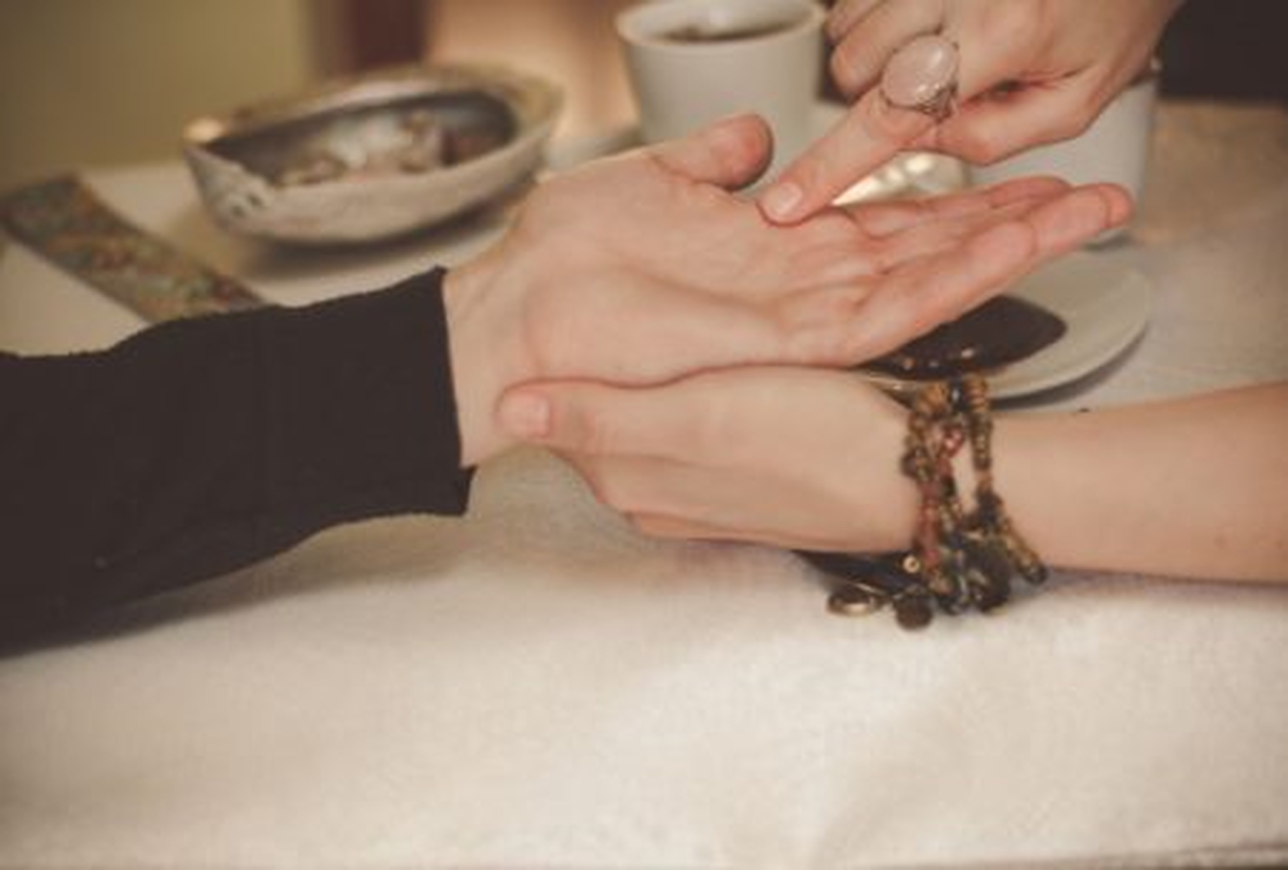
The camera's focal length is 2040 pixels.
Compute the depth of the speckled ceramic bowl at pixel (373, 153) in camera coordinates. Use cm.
About 74.1 cm from the camera.
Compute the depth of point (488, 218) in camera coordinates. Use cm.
About 72.3 cm from the camera.
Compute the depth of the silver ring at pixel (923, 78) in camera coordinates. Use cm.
About 57.5 cm from the camera.
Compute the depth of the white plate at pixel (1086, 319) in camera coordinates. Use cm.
About 59.0 cm from the camera.
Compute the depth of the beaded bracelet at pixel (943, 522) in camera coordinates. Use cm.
About 50.7 cm from the camera.
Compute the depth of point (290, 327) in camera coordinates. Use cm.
About 54.1 cm from the camera.
